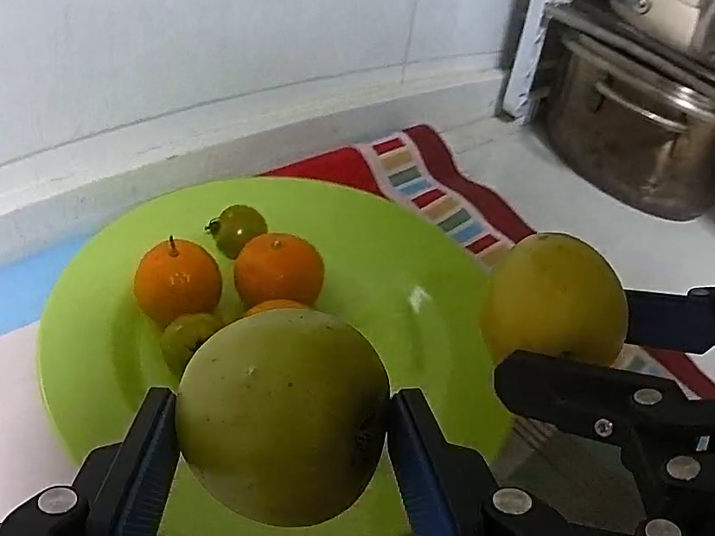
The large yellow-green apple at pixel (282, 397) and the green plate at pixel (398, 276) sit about 0.192 m from each other.
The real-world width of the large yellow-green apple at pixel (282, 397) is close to 0.044 m.
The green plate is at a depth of 0.278 m.
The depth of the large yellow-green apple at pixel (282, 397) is 0.097 m.
